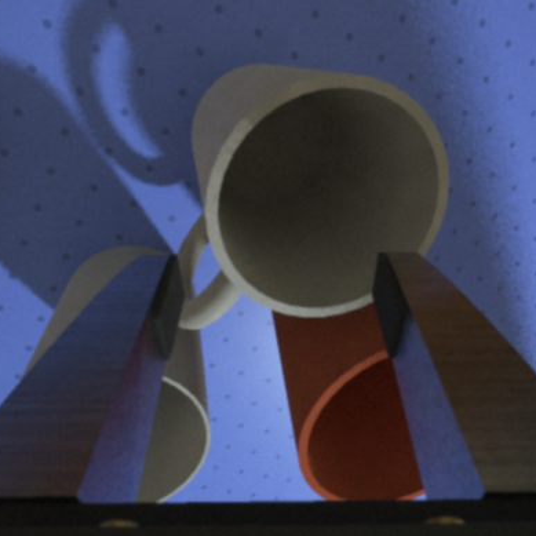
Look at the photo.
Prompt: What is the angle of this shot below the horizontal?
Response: roughly 60 deg

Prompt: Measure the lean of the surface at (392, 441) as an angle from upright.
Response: roughly 6 deg

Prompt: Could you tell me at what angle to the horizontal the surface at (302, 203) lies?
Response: roughly 90 deg

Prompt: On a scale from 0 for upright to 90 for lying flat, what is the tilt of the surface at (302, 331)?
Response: roughly 6 deg

